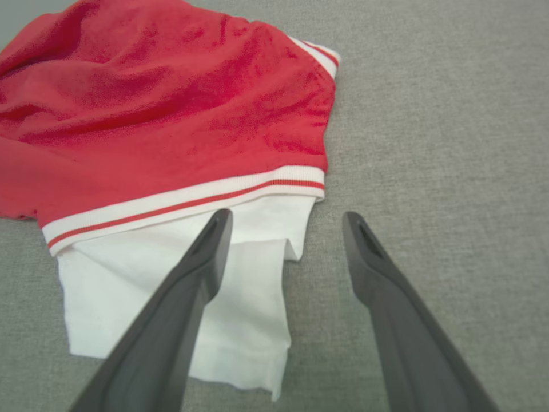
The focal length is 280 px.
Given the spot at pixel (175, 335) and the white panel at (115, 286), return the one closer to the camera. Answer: spot at pixel (175, 335)
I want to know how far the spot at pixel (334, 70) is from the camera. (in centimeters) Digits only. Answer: 16.1
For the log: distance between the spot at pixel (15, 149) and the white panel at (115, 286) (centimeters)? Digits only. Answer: 12.5
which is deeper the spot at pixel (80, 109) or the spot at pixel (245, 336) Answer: spot at pixel (80, 109)
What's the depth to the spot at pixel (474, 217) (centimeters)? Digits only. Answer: 12.3
